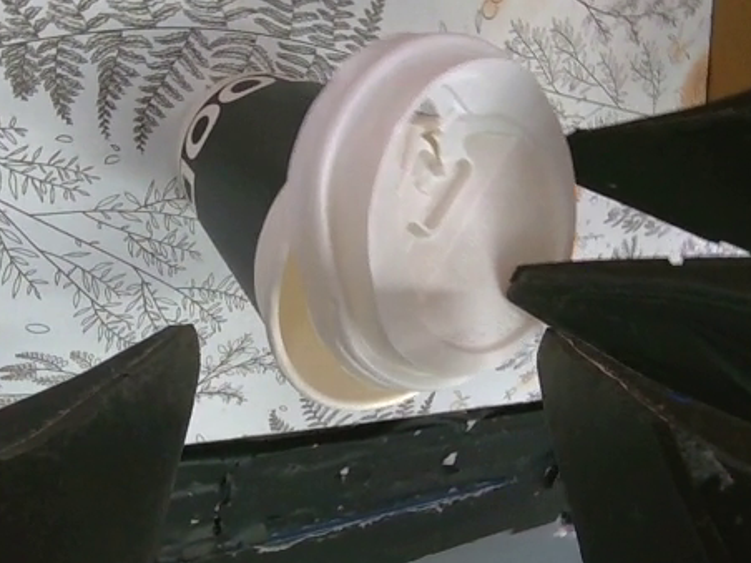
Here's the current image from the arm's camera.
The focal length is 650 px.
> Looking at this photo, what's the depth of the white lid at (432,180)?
In this image, the depth of the white lid at (432,180) is roughly 15.0 cm.
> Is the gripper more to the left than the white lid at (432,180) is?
yes
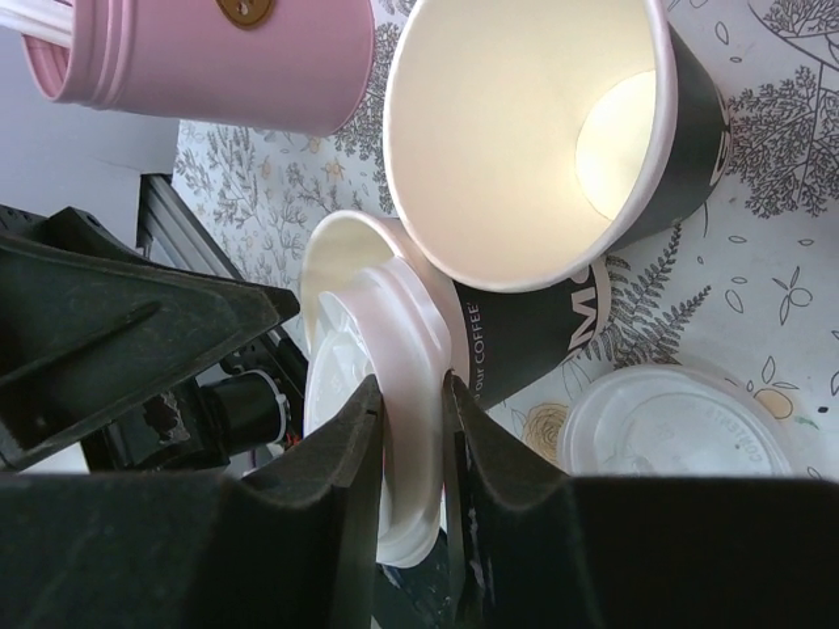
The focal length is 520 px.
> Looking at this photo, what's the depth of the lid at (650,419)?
In this image, the depth of the lid at (650,419) is roughly 21.5 cm.
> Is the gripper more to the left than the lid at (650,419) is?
yes
